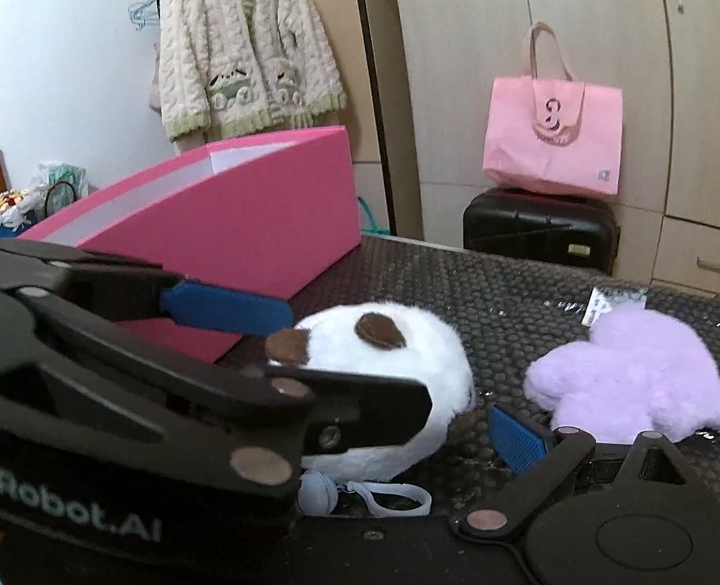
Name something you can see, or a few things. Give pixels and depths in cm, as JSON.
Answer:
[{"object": "purple plush", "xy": [635, 372], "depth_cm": 12.8}]

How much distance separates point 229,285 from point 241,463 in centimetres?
20.0

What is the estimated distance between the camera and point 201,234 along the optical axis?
208mm

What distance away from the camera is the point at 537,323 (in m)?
0.22

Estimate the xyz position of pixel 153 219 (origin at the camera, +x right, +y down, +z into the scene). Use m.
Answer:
(-0.107, -0.040, 0.178)

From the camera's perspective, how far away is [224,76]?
0.87 metres

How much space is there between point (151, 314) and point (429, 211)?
1.06 metres

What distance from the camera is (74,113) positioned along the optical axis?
1.03 m

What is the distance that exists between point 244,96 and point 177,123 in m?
0.20

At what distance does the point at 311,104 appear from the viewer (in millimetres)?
1065

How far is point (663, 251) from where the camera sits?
30.70 inches

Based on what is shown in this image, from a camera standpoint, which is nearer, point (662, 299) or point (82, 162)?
point (662, 299)

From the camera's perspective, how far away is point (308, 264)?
0.30 metres

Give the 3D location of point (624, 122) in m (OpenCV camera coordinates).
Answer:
(0.623, -0.425, 0.694)

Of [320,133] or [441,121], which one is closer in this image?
[320,133]

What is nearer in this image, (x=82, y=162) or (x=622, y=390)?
(x=622, y=390)

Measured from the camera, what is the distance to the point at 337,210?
318mm

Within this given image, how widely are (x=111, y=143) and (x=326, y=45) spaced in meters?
0.90
